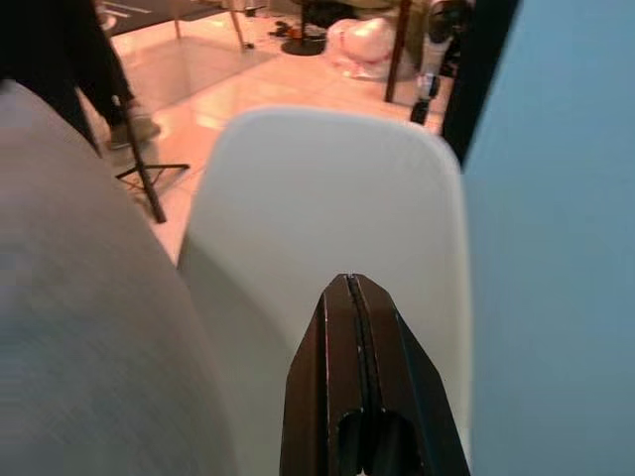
Operator: From this vantage point, how far off is the point at (x=444, y=418)?
Robot: 6.9 cm
Operator: Which one is closer to the lens, the point at (x=203, y=255) or the point at (x=391, y=142), in this image?
Robot: the point at (x=391, y=142)
Operator: Estimate depth: the point at (x=293, y=403).
Robot: 7.5 cm
Operator: Could you work out the distance between the point at (x=441, y=427) and the point at (x=203, y=255)?
Robot: 33.2 cm
Operator: distance from the point at (x=461, y=346) to the point at (x=61, y=80)?
Robot: 92.7 cm
Operator: What's the distance from my viewpoint to the point at (x=441, y=427)?
Robot: 6.7 cm
Operator: Between the point at (x=461, y=346) and the point at (x=61, y=80), which is at greater depth?
Robot: the point at (x=61, y=80)
